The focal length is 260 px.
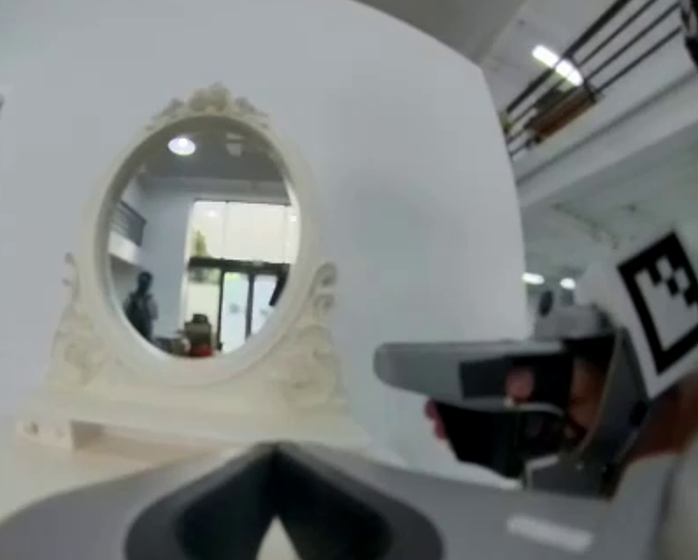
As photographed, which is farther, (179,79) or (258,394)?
(179,79)

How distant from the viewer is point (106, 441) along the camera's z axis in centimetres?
31.9

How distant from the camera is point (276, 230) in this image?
563mm

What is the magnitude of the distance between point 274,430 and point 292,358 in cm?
14.2

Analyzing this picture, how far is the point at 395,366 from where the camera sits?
15.5 centimetres

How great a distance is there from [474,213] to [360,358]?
0.51 m

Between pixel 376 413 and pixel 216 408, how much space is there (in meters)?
0.35

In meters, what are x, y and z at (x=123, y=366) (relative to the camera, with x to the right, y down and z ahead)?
(-0.449, 0.170, 0.389)

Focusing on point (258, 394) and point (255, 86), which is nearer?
point (258, 394)

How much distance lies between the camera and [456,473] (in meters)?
0.61

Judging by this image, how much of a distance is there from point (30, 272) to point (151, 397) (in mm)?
497

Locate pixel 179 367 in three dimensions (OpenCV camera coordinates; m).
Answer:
(-0.326, 0.171, 0.426)

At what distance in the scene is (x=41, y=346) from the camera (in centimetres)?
35.1

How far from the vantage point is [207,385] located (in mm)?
436

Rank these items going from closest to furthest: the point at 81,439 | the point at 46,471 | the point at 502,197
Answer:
the point at 46,471
the point at 81,439
the point at 502,197

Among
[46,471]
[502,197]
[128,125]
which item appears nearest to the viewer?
[46,471]

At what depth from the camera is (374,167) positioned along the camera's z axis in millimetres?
667

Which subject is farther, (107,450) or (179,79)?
(179,79)

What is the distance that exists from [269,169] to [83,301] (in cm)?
51.5

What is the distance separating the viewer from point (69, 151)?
0.45 m

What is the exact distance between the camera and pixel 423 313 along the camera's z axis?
64.1 centimetres

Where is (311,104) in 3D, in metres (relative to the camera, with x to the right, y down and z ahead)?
(-0.076, -0.470, 0.653)

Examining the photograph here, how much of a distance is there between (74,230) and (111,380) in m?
0.40
